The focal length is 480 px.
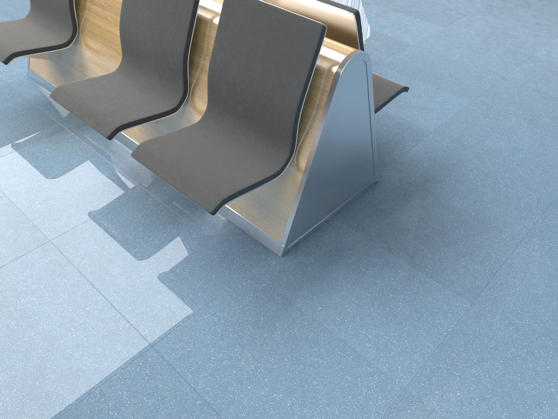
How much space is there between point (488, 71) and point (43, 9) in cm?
292

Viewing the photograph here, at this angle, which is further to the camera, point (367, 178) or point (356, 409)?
point (367, 178)

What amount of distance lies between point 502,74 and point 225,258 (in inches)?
99.2

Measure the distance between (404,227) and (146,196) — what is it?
122 cm

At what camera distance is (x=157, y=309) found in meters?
1.84

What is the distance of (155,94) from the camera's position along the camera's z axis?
2.27 metres

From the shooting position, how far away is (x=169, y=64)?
2.18m

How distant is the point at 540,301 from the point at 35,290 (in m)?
1.99

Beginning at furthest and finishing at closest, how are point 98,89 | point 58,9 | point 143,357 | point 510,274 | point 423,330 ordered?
point 58,9
point 98,89
point 510,274
point 423,330
point 143,357

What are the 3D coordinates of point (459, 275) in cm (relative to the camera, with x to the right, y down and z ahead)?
(75, 27, 201)

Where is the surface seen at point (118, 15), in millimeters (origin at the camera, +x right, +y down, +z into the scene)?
(-810, -978, 2439)

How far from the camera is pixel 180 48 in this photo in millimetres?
2094

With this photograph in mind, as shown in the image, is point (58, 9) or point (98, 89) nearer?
point (98, 89)

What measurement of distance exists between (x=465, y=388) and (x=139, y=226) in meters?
1.46

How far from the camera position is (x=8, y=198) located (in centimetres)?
227

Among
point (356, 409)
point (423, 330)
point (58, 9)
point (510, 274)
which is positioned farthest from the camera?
point (58, 9)

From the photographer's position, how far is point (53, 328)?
176 cm

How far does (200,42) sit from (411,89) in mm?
1620

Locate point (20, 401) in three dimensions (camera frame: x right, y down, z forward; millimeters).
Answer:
(-834, 618, 1559)

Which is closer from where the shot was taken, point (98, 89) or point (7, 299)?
point (7, 299)

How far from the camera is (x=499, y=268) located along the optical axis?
2045 millimetres

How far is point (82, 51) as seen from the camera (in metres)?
2.71

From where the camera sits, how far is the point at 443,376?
167 cm
